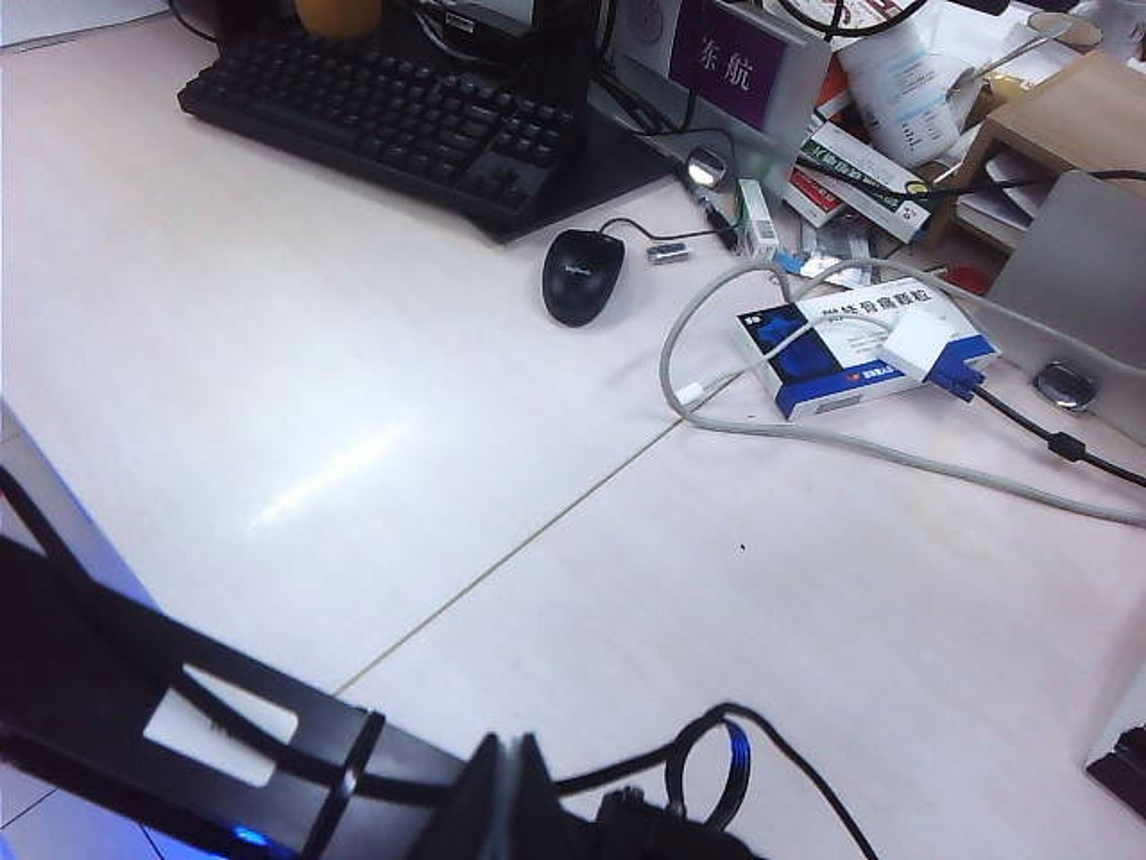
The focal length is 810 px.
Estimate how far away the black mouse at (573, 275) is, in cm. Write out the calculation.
Physical size ≈ 5.6 cm
Edge pixels: (545, 266), (611, 288)
Size in pixels = sqrt((611 - 545)^2 + (288 - 266)^2) = 70 px
Depth = focal length * physical size / size in pixels = 810 * 5.6 / 70 = 64.8 cm
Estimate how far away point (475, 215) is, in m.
0.709
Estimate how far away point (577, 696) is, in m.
0.468
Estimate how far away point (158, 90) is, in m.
0.807
